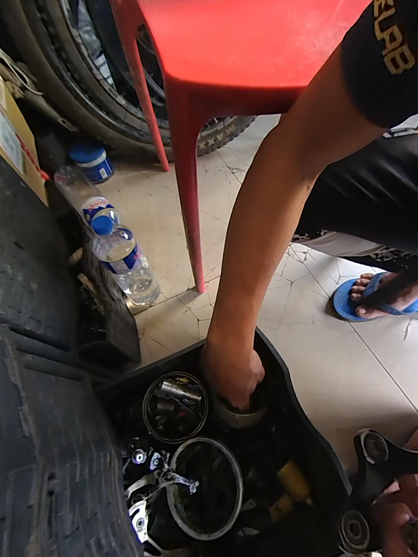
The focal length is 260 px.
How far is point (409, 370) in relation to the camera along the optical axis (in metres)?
0.53

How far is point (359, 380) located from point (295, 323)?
167 millimetres

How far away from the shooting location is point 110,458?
30.0 centimetres

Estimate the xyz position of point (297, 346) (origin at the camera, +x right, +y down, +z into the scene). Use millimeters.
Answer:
(198, 151, 571)

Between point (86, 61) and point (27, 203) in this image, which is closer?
point (27, 203)

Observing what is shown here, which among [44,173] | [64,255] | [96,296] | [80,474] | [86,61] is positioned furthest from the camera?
[44,173]

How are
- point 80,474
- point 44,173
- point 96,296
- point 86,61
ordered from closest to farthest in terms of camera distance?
1. point 80,474
2. point 96,296
3. point 86,61
4. point 44,173

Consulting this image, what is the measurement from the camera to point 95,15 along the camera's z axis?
27.11 inches

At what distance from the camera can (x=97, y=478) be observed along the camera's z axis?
10.50 inches

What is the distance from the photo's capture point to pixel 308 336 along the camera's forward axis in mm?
580

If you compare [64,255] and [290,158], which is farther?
[64,255]

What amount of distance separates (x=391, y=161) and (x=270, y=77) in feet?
0.70

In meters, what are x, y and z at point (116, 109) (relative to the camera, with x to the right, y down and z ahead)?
(-0.270, -0.493, 0.750)

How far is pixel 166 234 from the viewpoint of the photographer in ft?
2.42

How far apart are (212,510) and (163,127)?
3.122 feet

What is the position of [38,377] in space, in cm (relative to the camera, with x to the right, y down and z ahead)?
(-16.8, 9.7, 25.2)

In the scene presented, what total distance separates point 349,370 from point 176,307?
40.3cm

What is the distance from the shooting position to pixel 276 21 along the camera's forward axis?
0.34 metres

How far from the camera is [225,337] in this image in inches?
11.91

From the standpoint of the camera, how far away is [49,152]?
2.405 feet

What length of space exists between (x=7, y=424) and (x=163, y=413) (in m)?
0.32

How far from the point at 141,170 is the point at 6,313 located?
746mm
